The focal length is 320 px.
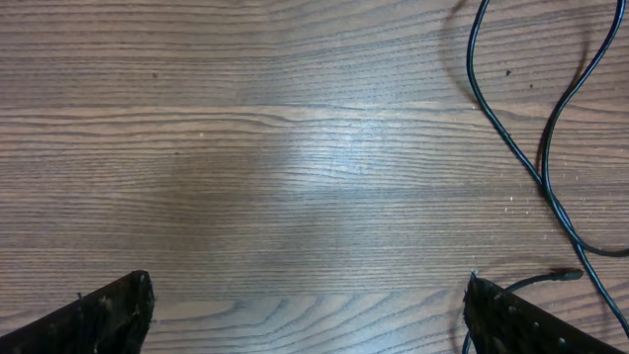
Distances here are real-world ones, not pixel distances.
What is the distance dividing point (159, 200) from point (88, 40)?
0.460 ft

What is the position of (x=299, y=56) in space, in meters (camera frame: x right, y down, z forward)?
(-0.013, -0.100, 0.267)

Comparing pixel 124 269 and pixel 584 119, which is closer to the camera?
pixel 124 269

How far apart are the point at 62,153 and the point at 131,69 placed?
8.7 centimetres

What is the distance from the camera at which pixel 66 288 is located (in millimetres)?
261

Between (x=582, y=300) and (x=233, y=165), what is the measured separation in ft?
1.11

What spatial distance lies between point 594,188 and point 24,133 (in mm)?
491

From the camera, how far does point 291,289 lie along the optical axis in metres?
0.27

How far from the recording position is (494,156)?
282 mm

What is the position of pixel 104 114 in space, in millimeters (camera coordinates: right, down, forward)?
(-170, -51, 258)

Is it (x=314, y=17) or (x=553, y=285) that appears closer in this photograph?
(x=314, y=17)

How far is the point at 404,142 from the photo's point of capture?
27.5 centimetres

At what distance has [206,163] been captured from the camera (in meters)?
0.27

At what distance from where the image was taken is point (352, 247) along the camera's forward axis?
0.28 metres

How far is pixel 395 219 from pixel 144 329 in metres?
0.22

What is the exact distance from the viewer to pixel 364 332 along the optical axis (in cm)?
27.9

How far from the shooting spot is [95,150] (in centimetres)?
25.8

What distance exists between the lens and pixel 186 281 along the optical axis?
0.876ft

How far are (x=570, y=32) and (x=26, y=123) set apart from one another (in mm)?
467

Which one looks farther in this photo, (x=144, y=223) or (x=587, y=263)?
(x=587, y=263)

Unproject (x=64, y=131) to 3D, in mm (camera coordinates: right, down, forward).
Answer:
(-201, -37, 256)
